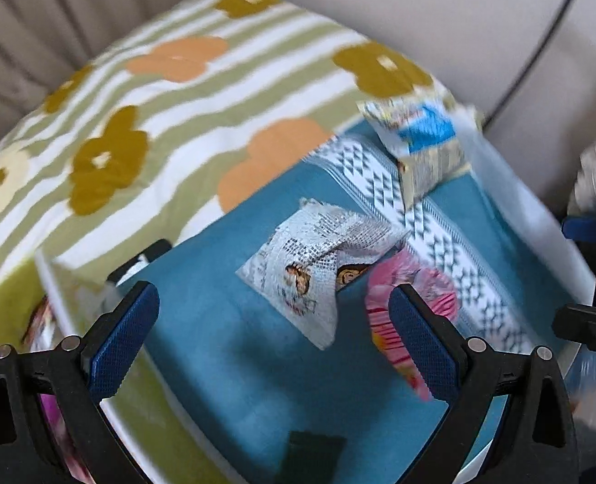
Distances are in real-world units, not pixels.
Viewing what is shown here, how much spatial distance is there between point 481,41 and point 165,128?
858 mm

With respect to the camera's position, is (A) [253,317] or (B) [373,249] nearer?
(B) [373,249]

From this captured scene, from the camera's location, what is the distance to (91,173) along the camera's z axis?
0.517m

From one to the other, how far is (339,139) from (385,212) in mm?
123

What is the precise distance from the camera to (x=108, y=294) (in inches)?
10.05

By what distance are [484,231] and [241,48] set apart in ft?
2.491

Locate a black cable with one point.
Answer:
(549, 33)

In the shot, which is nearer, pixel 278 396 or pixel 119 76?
pixel 278 396

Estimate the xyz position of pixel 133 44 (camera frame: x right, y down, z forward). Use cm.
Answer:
(-57.7, -68.7, 68.2)

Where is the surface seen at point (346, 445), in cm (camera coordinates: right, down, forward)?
(5.2, 20.4, 22.4)

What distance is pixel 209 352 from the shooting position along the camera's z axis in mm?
255

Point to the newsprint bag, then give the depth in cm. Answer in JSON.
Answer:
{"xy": [312, 270], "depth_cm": 20.4}

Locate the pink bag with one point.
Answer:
[384,301]

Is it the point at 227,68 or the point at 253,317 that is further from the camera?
the point at 227,68

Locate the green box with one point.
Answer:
(2, 319)

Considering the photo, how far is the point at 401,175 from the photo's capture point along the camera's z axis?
0.298m

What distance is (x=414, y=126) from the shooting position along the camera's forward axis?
0.253 m

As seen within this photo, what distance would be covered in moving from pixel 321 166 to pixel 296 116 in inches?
11.74

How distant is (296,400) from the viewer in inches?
9.50

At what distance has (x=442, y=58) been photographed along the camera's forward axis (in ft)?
2.120

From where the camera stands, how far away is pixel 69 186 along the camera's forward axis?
1.711 ft
